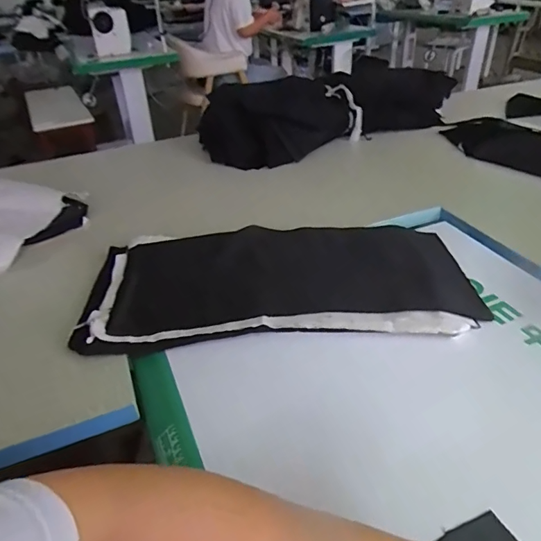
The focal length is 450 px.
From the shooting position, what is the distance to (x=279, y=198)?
3.029 feet

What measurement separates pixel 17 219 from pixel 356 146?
0.719 m

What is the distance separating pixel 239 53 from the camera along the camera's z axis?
258.2 cm

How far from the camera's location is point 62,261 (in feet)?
2.313

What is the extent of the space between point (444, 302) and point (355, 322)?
134 mm

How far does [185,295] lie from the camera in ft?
1.882

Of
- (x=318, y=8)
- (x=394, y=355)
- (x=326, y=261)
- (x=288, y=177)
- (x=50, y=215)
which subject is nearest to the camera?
(x=394, y=355)

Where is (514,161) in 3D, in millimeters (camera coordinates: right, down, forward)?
(508, -226, 929)

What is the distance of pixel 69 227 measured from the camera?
0.766 meters

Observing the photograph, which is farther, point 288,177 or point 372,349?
point 288,177

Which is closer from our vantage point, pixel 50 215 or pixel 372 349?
pixel 372 349

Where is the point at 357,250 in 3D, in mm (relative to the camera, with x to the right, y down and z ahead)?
(123, -29, 632)

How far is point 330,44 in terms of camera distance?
2.532m

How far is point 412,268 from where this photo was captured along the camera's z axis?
2.005ft

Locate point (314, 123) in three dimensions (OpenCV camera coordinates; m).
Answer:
(0.101, -0.339, 1.029)

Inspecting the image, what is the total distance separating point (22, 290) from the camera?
2.119ft

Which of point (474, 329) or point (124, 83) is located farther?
point (124, 83)

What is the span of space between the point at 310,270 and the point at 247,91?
0.563m

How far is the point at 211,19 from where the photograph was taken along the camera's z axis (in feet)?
7.565

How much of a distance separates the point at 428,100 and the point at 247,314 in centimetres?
91.6

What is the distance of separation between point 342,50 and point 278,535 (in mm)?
2730

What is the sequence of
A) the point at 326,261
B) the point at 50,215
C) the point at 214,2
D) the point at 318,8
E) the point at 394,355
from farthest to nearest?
the point at 318,8 > the point at 214,2 > the point at 50,215 > the point at 326,261 > the point at 394,355

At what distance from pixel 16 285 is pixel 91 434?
0.312 m
